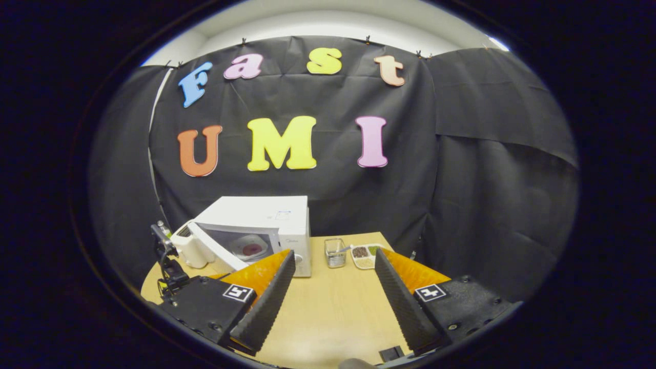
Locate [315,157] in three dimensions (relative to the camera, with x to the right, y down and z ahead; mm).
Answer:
(-63, -175, 781)

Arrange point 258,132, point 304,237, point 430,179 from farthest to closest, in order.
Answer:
point 430,179 → point 258,132 → point 304,237

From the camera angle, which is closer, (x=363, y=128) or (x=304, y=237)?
(x=304, y=237)

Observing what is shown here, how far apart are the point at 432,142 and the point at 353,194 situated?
58.2 centimetres

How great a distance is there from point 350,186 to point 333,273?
48.4 centimetres

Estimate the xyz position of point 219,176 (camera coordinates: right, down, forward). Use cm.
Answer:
(-53.8, -6.8, 67.0)

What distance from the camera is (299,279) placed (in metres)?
0.492

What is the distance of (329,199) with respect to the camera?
2.770ft

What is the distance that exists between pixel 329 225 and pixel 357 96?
31.14 inches

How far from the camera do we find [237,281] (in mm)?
75

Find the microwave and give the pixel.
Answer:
[261,225]

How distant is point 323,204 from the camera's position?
0.852 metres

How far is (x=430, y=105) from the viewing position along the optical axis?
691mm

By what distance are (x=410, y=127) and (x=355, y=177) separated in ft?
1.451

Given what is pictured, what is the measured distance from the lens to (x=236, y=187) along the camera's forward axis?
0.708 metres

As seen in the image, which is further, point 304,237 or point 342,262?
point 342,262

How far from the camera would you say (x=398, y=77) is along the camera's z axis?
0.632 metres

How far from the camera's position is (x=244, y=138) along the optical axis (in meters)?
0.685
